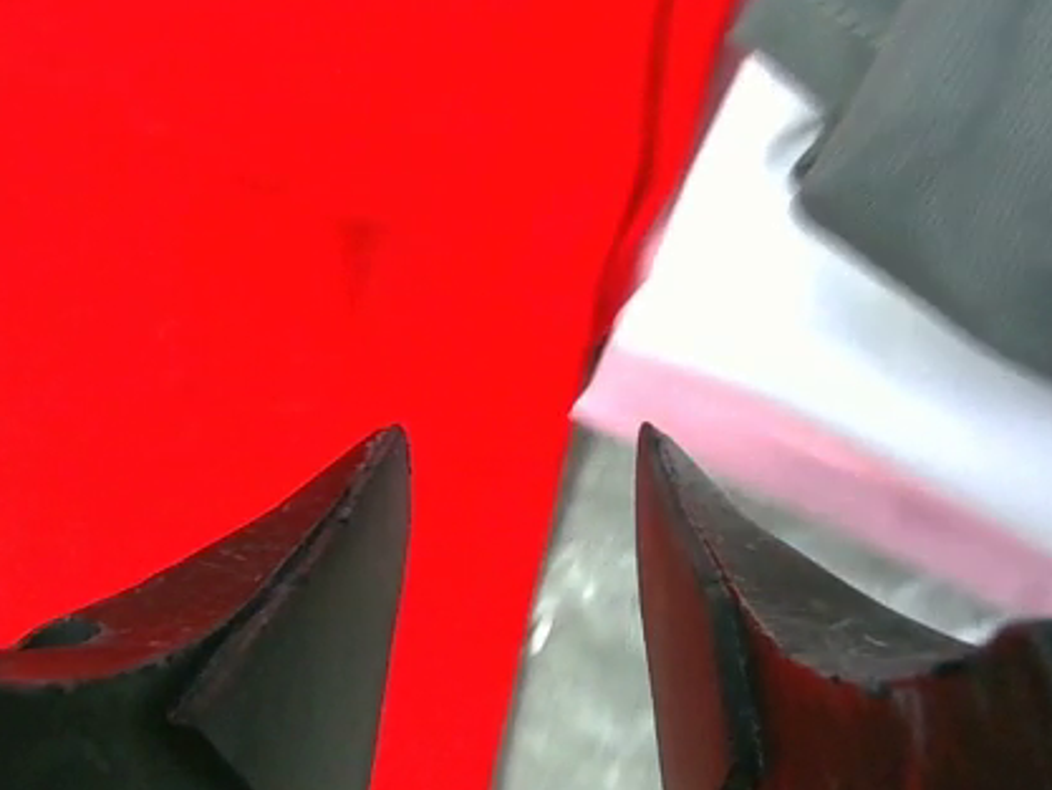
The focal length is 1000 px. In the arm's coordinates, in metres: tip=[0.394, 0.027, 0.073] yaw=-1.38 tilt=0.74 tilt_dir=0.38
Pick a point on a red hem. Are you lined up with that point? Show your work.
Red hem: at (611, 235)
Going straight down, the gripper lands at: (571, 385)
Gap right in the image ≈ 0.009 m
Gap up in the image ≈ 0.030 m
Image right, in the arm's axes = (cos(yaw), sin(yaw)) = (cos(-1.38), sin(-1.38)) = (0.190, -0.982)
Image up, in the arm's axes = (-sin(yaw), cos(yaw)) = (0.982, 0.190)
Move = gap right · image right + gap up · image up = 0.009 · (0.190, -0.982) + 0.030 · (0.982, 0.190) = (0.031, -0.003) m
Goal = tip + move = (0.394, 0.027) + (0.031, -0.003) = (0.425, 0.024) m
Length of the move = √(0.031² + (-0.003)²) = 0.031 m
Lined up (within 0.02 m)? 0.031 ≥ 0.02, so no
